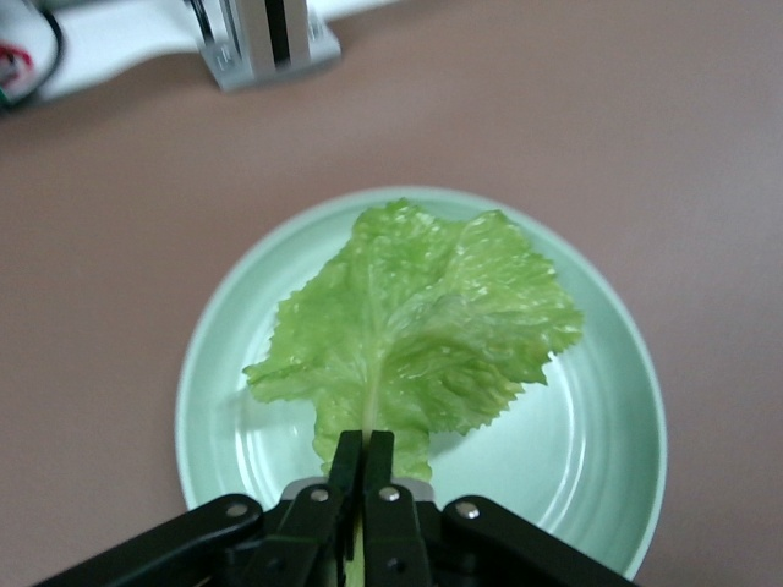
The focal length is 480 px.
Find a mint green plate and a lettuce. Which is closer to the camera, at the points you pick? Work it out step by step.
Mint green plate: pixel (571, 459), depth ≈ 20.3 cm
Lettuce: pixel (420, 330), depth ≈ 17.0 cm
Depths: 17.0 < 20.3
Closer: lettuce
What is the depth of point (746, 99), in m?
0.32
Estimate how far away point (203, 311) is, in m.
0.23
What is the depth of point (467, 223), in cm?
19.2
